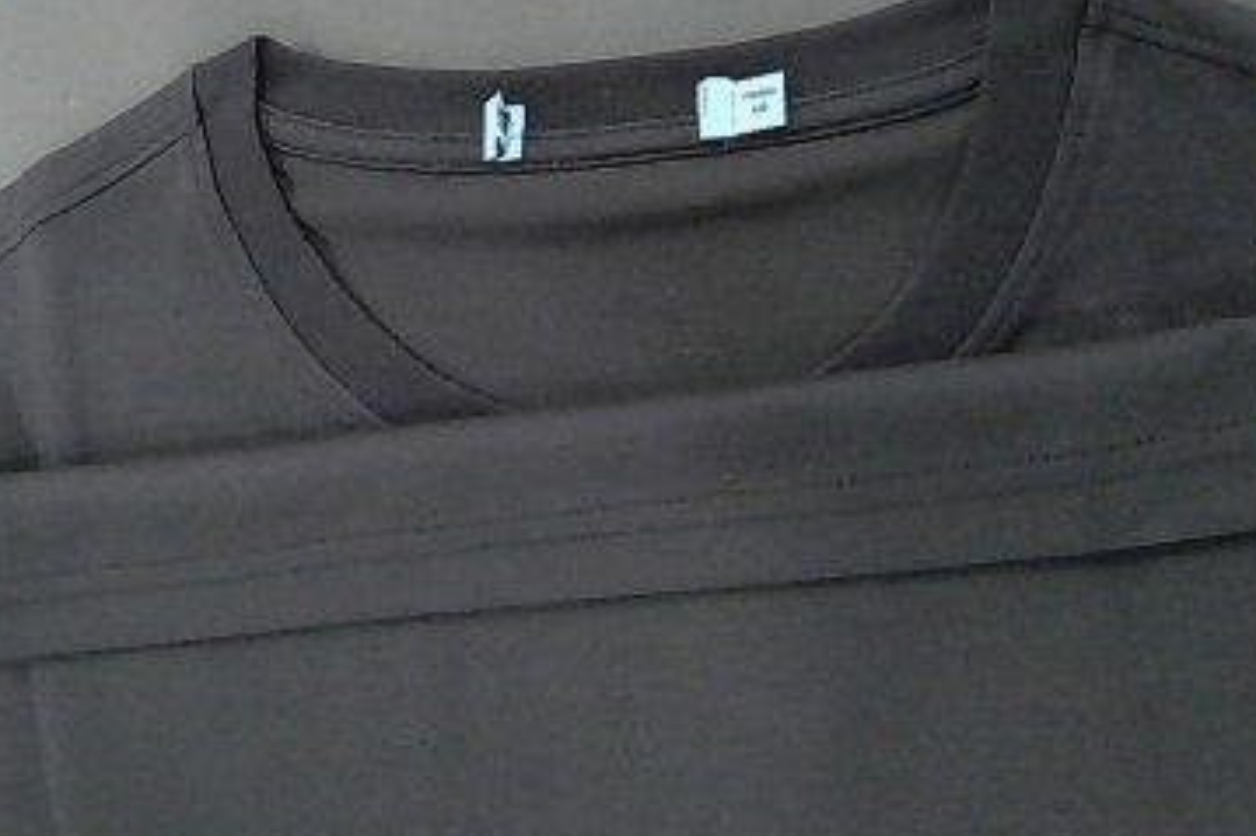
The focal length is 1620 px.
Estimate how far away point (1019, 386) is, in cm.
31.0
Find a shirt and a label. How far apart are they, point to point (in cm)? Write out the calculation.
Shirt: at (834, 578), depth ≈ 33.3 cm
Label: at (732, 106), depth ≈ 34.2 cm
Gap in the image plane ≈ 10.0 cm
Depth gap = 34.2 - 33.3 = 0.9 cm
Distance = sqrt(gap in the image plane^2 + depth gap^2) = sqrt(10.0^2 + 0.9^2) = 10.0 cm
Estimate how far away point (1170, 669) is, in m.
0.31
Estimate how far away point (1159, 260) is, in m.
0.31
